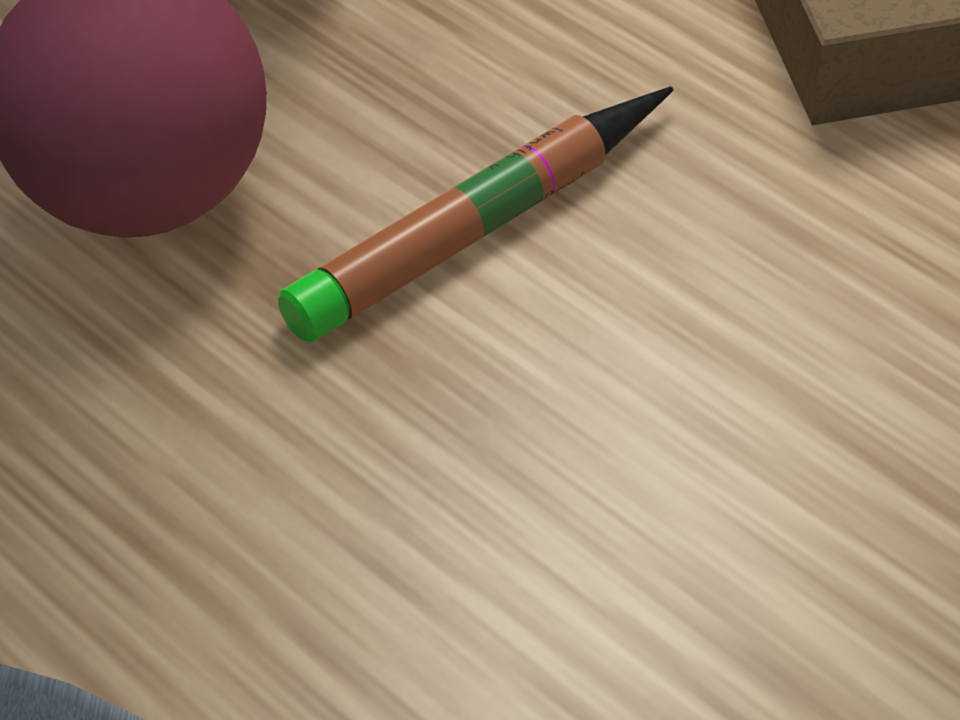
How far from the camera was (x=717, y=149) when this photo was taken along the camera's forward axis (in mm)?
452

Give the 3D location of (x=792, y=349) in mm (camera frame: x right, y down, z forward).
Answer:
(62, -2, 415)

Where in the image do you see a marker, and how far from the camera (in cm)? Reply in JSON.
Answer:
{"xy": [457, 218], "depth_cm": 42.6}

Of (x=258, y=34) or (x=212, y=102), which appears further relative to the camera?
(x=258, y=34)

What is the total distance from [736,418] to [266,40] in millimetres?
149

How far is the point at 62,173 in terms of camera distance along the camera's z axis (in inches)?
15.96

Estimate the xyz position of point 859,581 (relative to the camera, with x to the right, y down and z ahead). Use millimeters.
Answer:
(69, 40, 379)

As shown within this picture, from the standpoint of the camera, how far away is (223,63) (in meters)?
0.408

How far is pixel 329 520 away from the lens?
39.1 cm

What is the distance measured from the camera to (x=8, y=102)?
40.6 cm

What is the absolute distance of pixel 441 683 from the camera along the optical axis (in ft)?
1.207

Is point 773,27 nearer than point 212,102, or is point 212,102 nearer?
point 212,102

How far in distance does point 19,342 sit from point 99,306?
18 millimetres

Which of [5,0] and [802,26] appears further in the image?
[5,0]

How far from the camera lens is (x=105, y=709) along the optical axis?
346mm

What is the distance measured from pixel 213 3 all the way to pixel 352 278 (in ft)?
0.200

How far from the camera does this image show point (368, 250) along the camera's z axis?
419 millimetres
